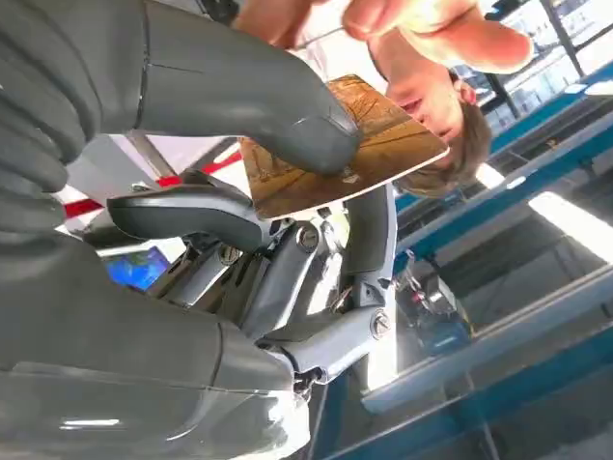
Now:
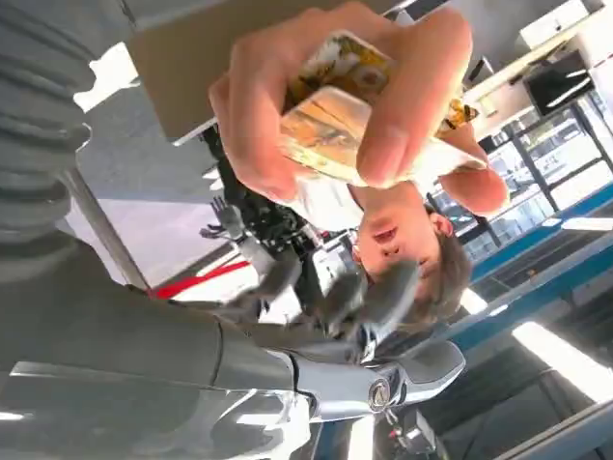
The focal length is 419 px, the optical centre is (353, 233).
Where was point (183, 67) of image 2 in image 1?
out of view
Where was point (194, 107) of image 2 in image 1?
out of view
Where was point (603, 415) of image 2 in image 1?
[612, 275]
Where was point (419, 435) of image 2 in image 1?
[441, 298]
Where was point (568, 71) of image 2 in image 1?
out of view
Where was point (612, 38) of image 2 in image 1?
out of view
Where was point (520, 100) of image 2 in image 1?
out of view
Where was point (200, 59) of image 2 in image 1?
out of view
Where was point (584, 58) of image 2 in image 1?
out of view
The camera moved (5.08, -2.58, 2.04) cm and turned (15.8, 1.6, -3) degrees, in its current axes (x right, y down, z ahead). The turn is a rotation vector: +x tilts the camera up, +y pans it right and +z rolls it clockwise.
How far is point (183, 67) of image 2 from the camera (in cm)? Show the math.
Match in image 1: out of view, so can't triangulate
Depth by eye ≈ 26.4 cm
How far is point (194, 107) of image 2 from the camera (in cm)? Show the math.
Match in image 1: out of view, so can't triangulate
Depth by eye ≈ 25.4 cm
